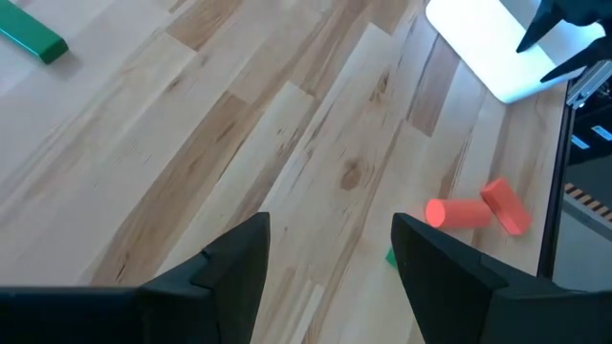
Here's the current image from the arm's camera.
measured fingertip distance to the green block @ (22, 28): 31.7 cm
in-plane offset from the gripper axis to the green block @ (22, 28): 24.6 cm to the left, 8.3 cm up
